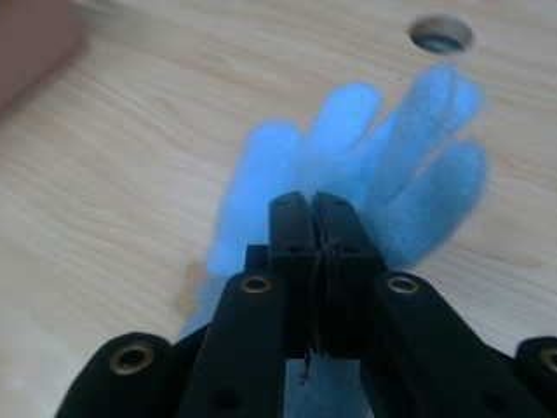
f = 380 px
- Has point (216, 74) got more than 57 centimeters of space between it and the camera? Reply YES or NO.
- NO
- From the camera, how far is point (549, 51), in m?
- 0.289 meters
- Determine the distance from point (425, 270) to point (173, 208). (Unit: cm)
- 15.5 centimeters
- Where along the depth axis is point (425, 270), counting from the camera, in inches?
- 8.2 inches
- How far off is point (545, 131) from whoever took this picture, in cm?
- 25.1 centimeters
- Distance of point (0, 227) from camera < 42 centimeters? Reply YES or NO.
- YES
